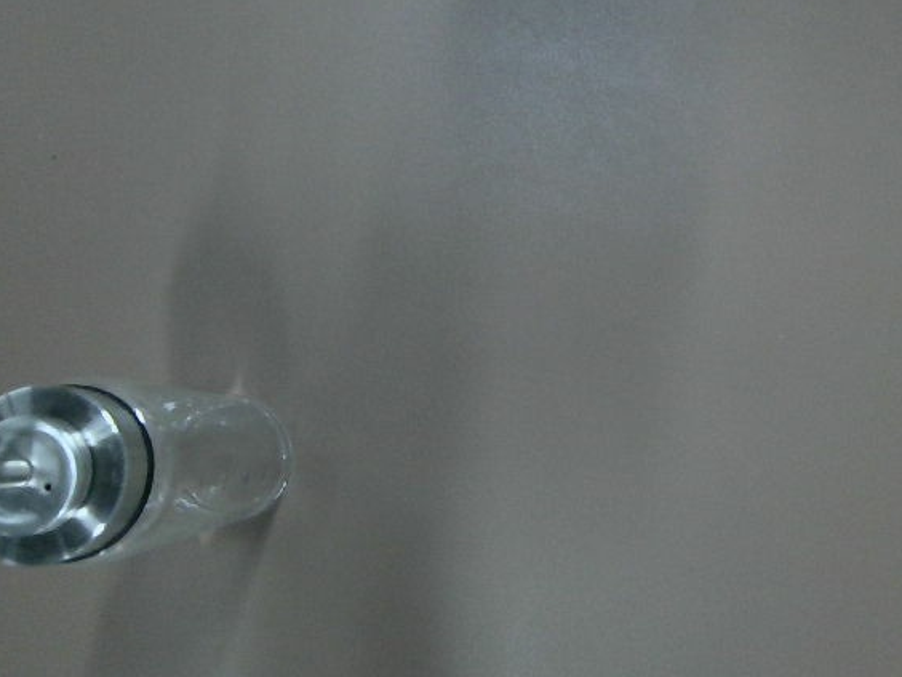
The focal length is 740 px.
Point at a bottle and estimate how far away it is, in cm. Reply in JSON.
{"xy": [114, 469], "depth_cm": 21.3}
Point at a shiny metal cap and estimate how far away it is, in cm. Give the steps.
Location: (71, 445)
Edges: (73, 386), (73, 559)
Apparent size = 559 − 386 = 173 px
Actual size ≈ 4.9 cm
Distance from the camera = focal length × actual size / apparent size = 740 × 4.9 / 173 = 21.0 cm
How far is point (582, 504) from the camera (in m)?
0.378
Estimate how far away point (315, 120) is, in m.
0.395
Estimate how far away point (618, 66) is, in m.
0.405
